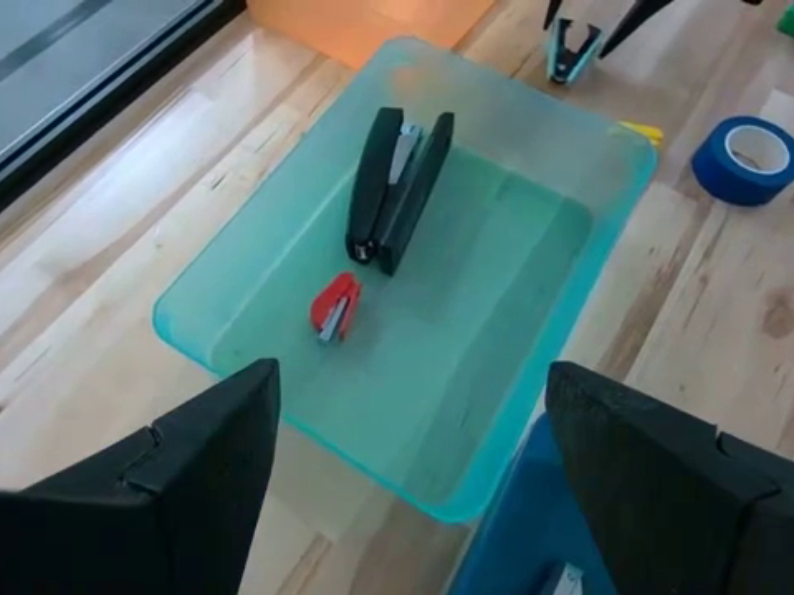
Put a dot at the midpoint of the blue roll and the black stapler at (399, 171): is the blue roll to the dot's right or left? Right.
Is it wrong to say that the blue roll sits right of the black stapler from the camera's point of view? No.
